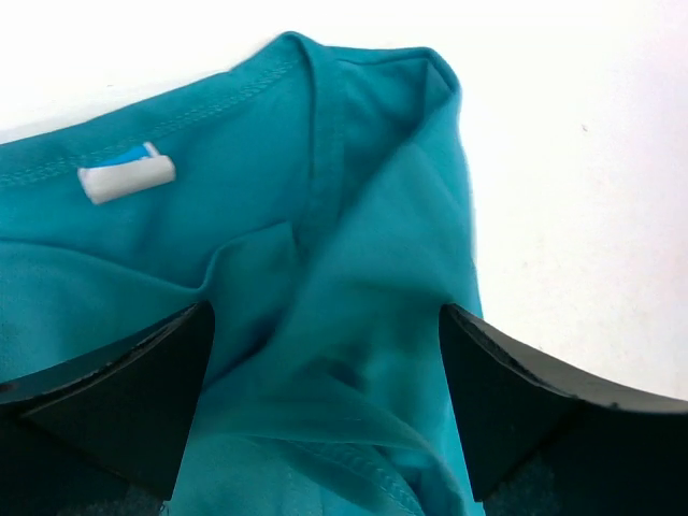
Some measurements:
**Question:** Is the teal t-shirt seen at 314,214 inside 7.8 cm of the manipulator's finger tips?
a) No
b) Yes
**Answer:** b)

